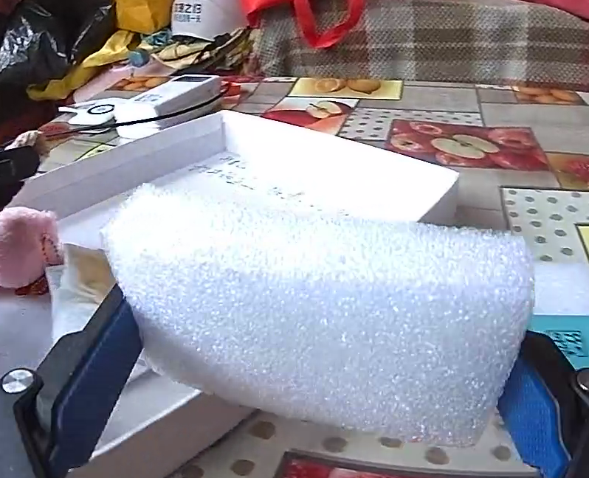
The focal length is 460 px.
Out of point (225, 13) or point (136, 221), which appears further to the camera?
point (225, 13)

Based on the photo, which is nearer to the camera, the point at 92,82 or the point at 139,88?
the point at 139,88

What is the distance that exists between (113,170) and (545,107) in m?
0.504

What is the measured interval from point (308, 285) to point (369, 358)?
0.019 m

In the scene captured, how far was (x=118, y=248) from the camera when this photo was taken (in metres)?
0.096

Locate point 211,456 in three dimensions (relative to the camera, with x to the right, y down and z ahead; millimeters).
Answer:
(-34, 92, 172)

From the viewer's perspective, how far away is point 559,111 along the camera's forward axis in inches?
19.11

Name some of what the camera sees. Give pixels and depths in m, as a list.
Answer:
- white foam block [317,298]: 0.083 m
- fruit-print oilcloth [568,181]: 0.343 m

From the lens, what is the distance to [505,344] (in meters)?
0.077

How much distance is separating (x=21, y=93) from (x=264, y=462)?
1.243m

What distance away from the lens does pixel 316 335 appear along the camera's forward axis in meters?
0.086

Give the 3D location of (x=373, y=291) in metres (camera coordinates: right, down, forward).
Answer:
(0.014, 0.009, 0.079)

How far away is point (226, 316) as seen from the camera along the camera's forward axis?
0.302 feet

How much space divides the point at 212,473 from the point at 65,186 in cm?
26.6

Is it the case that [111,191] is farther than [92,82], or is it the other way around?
[92,82]

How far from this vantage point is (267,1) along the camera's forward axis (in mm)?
707

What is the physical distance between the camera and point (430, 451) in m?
0.169

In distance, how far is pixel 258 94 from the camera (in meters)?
0.621
